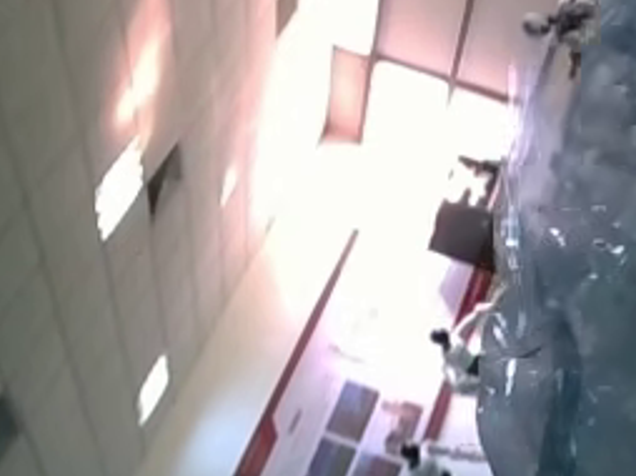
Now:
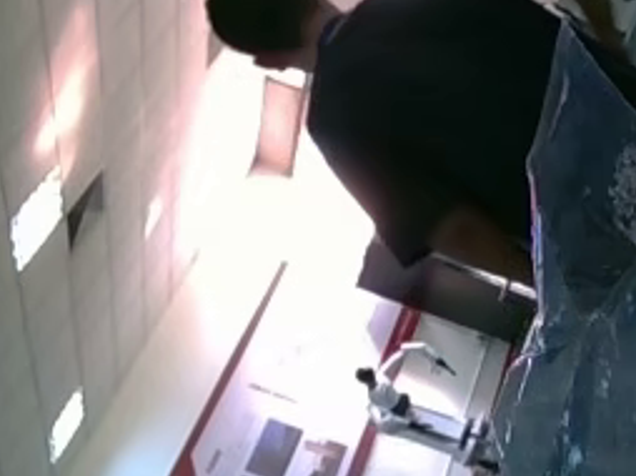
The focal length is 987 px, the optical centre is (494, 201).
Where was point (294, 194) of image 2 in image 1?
[363, 161]
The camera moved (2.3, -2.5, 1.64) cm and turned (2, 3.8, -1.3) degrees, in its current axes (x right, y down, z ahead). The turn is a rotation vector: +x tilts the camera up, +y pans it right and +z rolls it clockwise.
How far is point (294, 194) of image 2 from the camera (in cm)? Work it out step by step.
Match in image 1: (363, 161)
Lens distortion: small
Corrected for the turn = (363, 161) rotated by (-2, -3.8, 1.3) degrees = (296, 191)
Parallax in y = 191 - 194 = -3 px, too small to triangulate
Depth ≈ 831.7 cm
